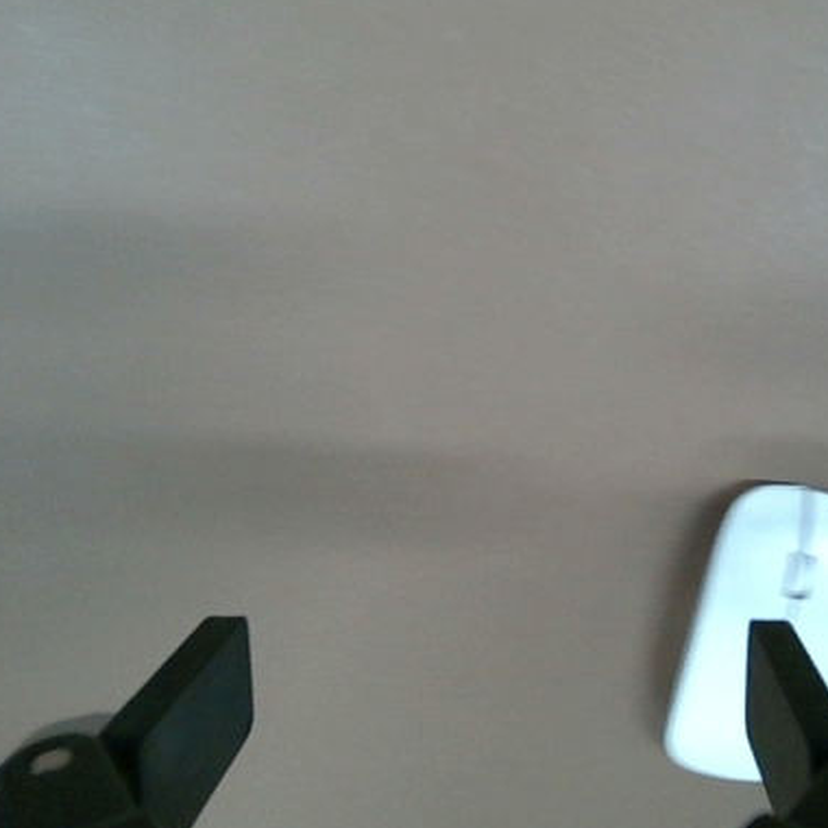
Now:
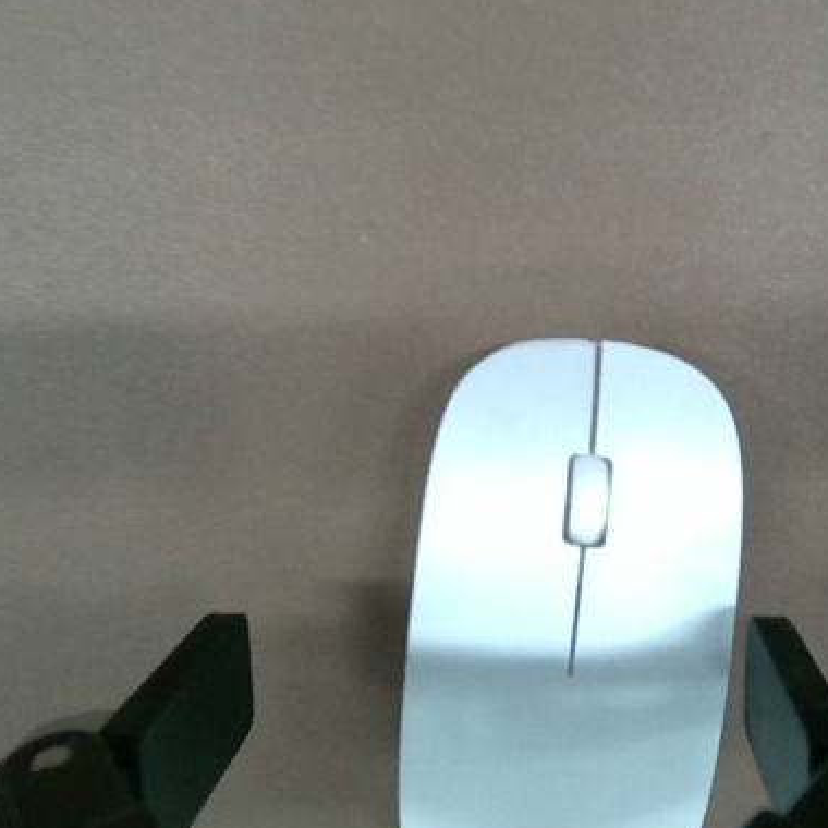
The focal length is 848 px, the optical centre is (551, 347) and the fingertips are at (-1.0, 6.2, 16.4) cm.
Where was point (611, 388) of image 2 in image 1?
[812, 516]
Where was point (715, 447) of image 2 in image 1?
out of view
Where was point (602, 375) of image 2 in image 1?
[807, 509]
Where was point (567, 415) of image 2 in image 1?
[788, 529]
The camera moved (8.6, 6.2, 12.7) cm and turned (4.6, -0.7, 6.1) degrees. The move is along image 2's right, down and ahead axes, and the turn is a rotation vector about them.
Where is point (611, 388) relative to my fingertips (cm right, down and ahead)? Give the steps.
In image 1: (812, 516)
Lens distortion: small
Without the rotation = (812, 516) rotated by (-4.6, 0.7, -6.1) degrees = (849, 559)
Shift in x = 849 − 611 = 238 px
Pixels from centre = 849 − 551 = 298 px
Depth = (focal length × move right − pixels from centre × move ahead) ÷ shift = (848 × 8.6 − 298 × 12.7) ÷ 238 = (7292.8 − 3784.6) ÷ 238 = 3508.2 ÷ 238 = 14.7 cm
Right of the camera = (x − centre x) × depth ÷ focal length = (611 − 551) × 14.7 ÷ 848 = 1.0 cm
Down from the camera = (y − centre y) × depth ÷ focal length = (388 − 347) × 14.7 ÷ 848 = 0.7 cm
Offset = (right, down, depth) − fingertips = (1.0, 0.7, 14.7) − (-1.0, 6.2, 16.4) = (2.0, -5.5, -1.7) cm
Would the fingertips close on that exact spot? no
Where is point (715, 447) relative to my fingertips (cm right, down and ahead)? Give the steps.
In image 1: out of view, so can't triangulate
Depth ≈ 14.5 cm
Right of the camera = (x − centre x) × depth ÷ focal length = (715 − 551) × 14.5 ÷ 848 = 2.8 cm
Down from the camera = (y − centre y) × depth ÷ focal length = (447 − 347) × 14.5 ÷ 848 = 1.7 cm
Offset = (right, down, depth) − fingertips = (2.8, 1.7, 14.5) − (-1.0, 6.2, 16.4) = (3.8, -4.5, -1.9) cm
Would the fingertips close on that exact spot? no
